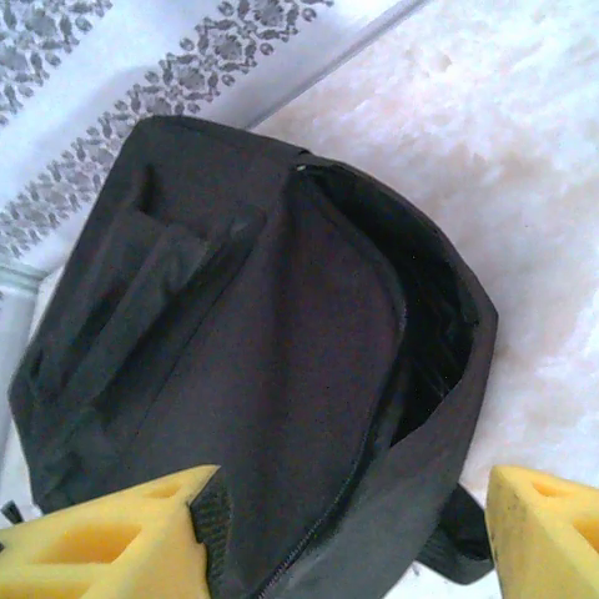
How far does the hand need to go straight ahead to be even with the student bag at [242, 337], in centimetres? Digits only.
19.4

Is the target, the student bag, left or right of where the fingers are?
left

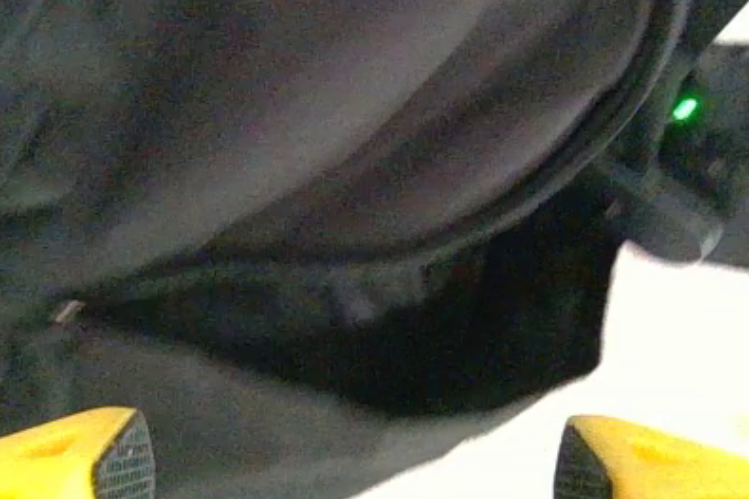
How far does the hand need to go straight ahead to be even with the large black soft fabric backpack at [226, 0], in centimetres? Digits only.
10.6

Is the target, the large black soft fabric backpack at [226, 0], left or right of where the fingers are?
left

